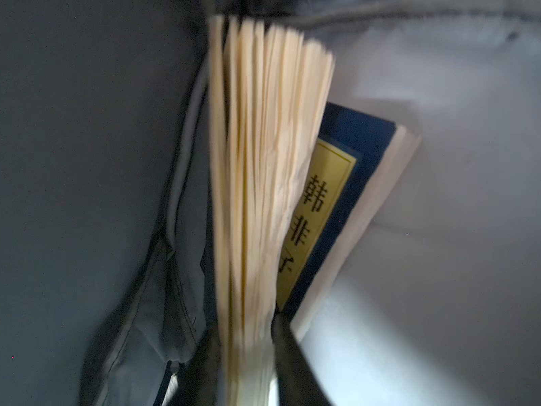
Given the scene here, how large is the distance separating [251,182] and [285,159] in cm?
1.6

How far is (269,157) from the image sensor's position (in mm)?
86

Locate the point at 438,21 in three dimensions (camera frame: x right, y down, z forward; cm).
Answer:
(5.3, -5.4, 7.7)

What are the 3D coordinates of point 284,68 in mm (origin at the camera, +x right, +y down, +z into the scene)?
(4, -44, 79)

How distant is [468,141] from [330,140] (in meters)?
0.043

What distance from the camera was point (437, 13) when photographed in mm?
77

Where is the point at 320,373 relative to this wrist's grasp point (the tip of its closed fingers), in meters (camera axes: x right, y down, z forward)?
(0.034, 0.027, 0.017)

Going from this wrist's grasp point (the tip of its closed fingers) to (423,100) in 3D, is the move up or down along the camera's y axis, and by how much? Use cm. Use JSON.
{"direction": "up", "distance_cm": 8.1}

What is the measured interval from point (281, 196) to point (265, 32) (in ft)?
0.173

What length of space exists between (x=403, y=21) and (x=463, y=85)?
0.031 metres

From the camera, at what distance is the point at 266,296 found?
0.307 feet

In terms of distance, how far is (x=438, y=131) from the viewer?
0.080 metres

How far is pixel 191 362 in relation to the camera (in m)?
0.068

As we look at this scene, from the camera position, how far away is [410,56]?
8.4cm

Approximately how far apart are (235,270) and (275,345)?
0.090 ft

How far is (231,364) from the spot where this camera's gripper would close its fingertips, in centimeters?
1.3

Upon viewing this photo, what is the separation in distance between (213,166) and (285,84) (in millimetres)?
39

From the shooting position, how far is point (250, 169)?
0.274 ft

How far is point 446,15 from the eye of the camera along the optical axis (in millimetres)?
75

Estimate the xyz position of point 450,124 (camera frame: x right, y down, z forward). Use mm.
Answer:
(55, -23, 77)

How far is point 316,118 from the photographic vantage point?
89 mm
